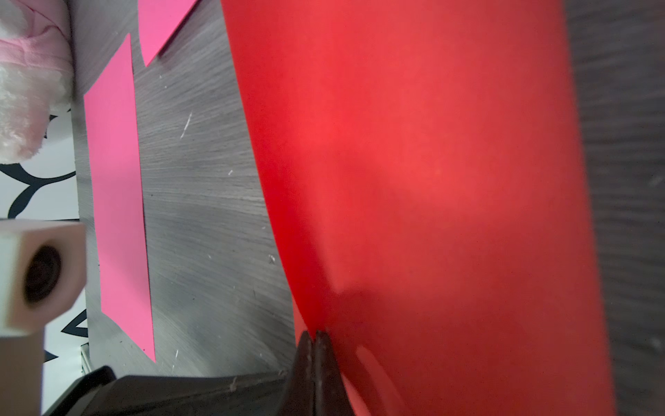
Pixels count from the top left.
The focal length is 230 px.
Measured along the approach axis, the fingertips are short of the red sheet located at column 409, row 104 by 12 mm.
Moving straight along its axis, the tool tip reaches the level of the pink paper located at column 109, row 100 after 219 mm.
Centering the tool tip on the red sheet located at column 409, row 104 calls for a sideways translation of 26 mm right.
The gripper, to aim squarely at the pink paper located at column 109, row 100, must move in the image up.
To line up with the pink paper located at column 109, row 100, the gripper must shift left.
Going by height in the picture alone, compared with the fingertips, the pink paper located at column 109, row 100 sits higher.
